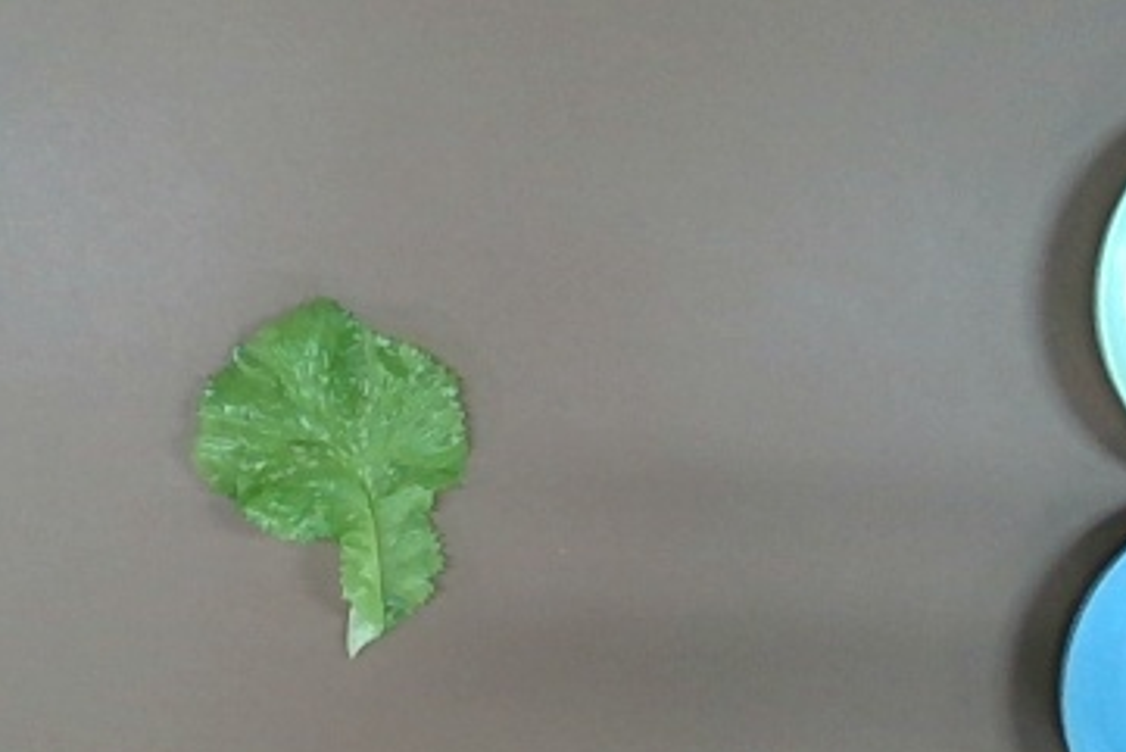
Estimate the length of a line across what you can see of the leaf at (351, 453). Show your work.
Real size ≈ 14.4 cm
Endpoints: (253, 334), (441, 563)
Apparent size = sqrt((441 - 253)^2 + (563 - 334)^2) = 296 px
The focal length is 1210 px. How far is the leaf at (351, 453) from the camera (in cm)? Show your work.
Depth = focal length * real size / apparent size = 1210 * 14.4 / 296 = 58.9 cm
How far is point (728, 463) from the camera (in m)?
0.602
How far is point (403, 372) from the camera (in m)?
0.580
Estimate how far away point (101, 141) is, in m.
0.573
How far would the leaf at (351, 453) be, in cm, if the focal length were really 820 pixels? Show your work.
Depth = focal length * real size / apparent size = 820 * 14.4 / 296 = 39.9 cm
